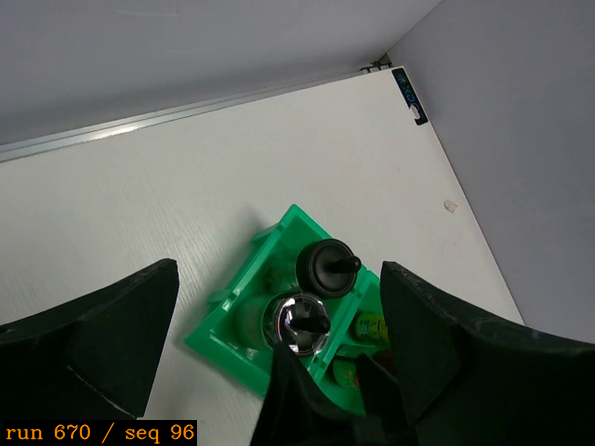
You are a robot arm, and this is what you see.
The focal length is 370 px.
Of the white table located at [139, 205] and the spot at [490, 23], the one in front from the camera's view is the white table located at [139, 205].
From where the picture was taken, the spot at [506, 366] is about 6.1 cm away.
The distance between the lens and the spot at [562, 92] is 50.1 cm.
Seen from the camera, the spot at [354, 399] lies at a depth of 46.7 cm.
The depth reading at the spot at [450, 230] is 63.1 cm.
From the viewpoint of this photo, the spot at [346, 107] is 58.0 cm away.
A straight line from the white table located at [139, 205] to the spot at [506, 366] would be 40.1 cm long.
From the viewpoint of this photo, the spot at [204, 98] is 48.4 cm away.
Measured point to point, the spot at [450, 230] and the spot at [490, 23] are 32.4 cm apart.
